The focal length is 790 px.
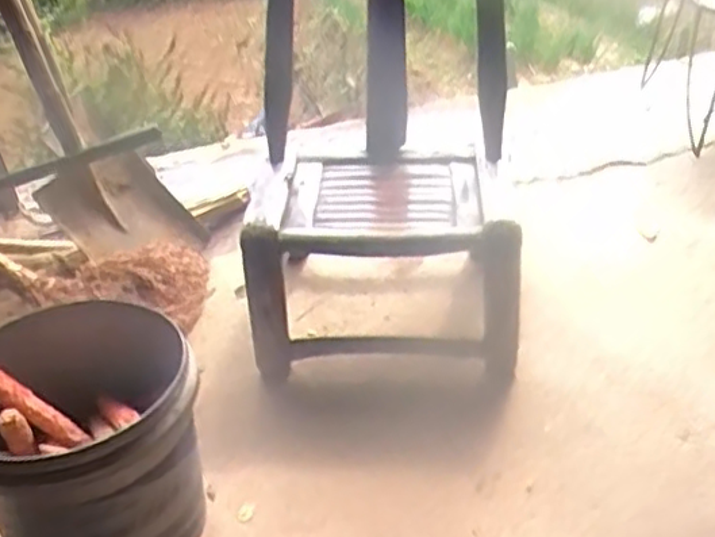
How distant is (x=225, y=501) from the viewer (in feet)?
3.53

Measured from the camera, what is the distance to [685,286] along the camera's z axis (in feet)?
4.53

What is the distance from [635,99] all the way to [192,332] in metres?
1.21

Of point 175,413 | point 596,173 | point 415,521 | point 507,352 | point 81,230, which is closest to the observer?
point 175,413

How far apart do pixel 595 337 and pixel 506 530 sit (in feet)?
1.30

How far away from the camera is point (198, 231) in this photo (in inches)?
65.32

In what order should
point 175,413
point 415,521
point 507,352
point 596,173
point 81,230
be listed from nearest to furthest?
point 175,413, point 415,521, point 507,352, point 81,230, point 596,173

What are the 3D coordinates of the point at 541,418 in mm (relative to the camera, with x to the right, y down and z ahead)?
(272, 222, 1153)

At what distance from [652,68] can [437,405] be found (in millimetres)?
1218

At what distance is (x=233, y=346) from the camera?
52.17 inches

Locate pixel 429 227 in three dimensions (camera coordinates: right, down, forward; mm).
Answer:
(105, -59, 1145)

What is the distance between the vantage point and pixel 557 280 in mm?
1407

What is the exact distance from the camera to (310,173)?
1.28 meters

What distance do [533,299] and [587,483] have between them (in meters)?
0.39

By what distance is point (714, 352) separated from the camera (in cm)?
123.4

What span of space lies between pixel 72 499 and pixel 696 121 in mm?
1519

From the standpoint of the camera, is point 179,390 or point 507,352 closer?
point 179,390

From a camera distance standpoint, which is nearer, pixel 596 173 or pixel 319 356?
pixel 319 356

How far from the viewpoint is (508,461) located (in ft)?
3.66

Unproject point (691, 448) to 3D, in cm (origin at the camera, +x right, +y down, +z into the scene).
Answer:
(47.0, 25.3, 108.4)

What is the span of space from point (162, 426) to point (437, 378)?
0.52m

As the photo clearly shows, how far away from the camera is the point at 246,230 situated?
1.19 m

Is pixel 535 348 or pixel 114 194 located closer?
pixel 535 348
